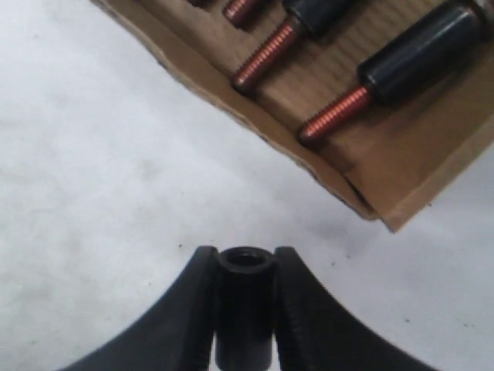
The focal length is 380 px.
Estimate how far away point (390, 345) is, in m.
0.07
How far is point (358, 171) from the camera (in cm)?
14.2
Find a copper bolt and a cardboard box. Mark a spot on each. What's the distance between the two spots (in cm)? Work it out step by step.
Copper bolt: pixel (357, 100), depth ≈ 13.4 cm
Cardboard box: pixel (387, 164), depth ≈ 13.0 cm
Offset across the image ≈ 2.4 cm
Depth offset = 13.4 - 13.0 = 0.4 cm
Distance = sqrt(offset across the image^2 + depth offset^2) = sqrt(2.4^2 + 0.4^2) = 2.4 cm
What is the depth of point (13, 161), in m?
0.17
